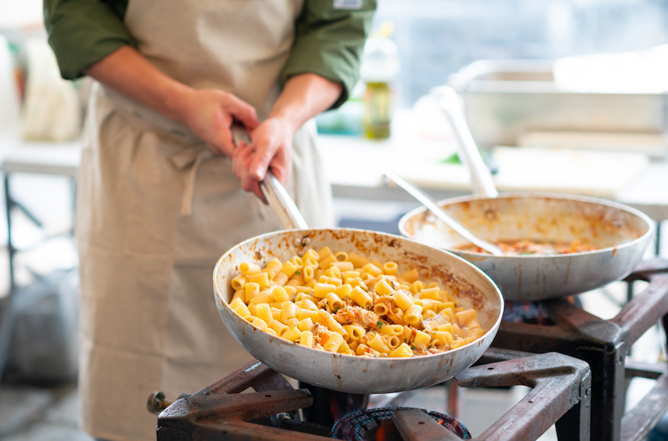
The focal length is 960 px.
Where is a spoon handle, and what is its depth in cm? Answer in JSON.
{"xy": [443, 214], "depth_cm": 124.4}
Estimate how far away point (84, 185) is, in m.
1.53
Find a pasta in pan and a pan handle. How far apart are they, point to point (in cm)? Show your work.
Pasta in pan: pixel (351, 305), depth ~ 104.0 cm
Pan handle: pixel (465, 142), depth ~ 138.2 cm
Offset in the image plane ~ 26.7 cm
Depth offset = 138.2 - 104.0 = 34.2 cm
Distance = sqrt(offset in the image plane**2 + depth offset**2) = sqrt(26.7**2 + 34.2**2) = 43.4 cm
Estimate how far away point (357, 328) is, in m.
1.00
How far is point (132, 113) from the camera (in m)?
1.46
